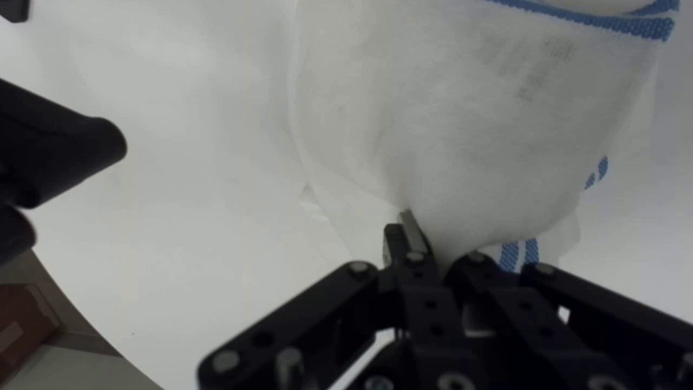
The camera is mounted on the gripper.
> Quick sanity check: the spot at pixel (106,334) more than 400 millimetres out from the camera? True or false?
true
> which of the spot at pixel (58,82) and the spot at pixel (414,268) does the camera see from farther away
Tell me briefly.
The spot at pixel (58,82) is the farther one.
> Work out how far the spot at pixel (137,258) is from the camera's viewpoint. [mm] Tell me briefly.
It's 514 millimetres away.
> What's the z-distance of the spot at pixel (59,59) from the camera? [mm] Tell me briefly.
It's about 400 millimetres away.
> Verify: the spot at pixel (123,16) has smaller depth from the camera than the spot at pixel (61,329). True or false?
true
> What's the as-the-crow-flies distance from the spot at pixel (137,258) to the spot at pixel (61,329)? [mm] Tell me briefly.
I'd say 2070 millimetres.
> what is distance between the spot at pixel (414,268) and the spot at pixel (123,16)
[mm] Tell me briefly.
Around 373 millimetres.
